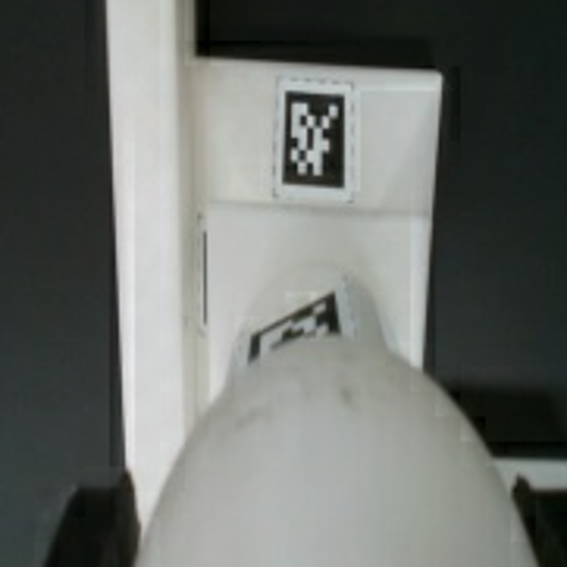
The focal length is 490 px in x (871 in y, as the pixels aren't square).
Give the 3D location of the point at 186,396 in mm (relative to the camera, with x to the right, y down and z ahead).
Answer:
(-33, 22, 170)

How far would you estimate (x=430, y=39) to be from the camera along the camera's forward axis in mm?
172

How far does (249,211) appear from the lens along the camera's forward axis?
12.0 centimetres

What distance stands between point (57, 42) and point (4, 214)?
0.141 ft

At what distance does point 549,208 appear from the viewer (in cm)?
18.1

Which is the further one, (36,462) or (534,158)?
(36,462)

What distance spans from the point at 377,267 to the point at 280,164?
5.0 cm

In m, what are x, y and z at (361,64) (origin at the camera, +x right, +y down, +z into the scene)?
(0.028, -0.044, 0.174)

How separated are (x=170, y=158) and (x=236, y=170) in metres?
0.022

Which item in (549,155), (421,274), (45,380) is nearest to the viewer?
(421,274)

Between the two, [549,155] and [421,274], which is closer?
[421,274]

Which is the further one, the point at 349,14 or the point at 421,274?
the point at 349,14

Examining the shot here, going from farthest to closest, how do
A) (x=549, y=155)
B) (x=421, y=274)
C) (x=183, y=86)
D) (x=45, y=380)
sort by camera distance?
(x=45, y=380) > (x=549, y=155) > (x=183, y=86) > (x=421, y=274)

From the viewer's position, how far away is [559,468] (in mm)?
194

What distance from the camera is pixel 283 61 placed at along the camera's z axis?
0.572 feet

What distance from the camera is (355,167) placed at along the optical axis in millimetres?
160

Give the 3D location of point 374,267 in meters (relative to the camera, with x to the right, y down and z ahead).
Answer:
(0.022, -0.002, 0.120)

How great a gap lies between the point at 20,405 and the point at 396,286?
15.7 cm

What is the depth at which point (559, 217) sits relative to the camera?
18.1 centimetres

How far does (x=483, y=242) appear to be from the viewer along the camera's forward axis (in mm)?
184

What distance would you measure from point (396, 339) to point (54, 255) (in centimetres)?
13.3

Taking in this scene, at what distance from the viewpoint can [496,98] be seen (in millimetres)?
175
